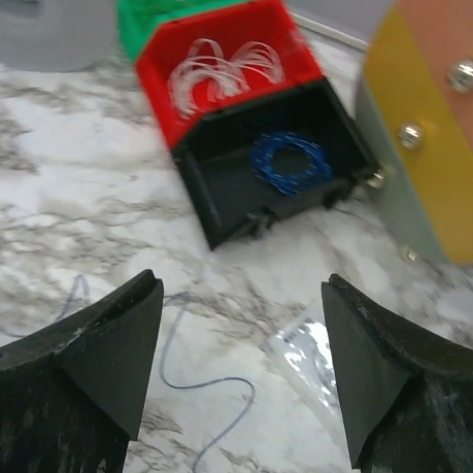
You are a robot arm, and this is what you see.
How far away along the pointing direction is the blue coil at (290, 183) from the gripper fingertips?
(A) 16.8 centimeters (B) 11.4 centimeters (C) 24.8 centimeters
C
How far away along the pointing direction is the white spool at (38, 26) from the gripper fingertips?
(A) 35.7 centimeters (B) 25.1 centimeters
A
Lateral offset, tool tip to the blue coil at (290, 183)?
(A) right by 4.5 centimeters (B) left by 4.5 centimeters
A
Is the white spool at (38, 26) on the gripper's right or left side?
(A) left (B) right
A
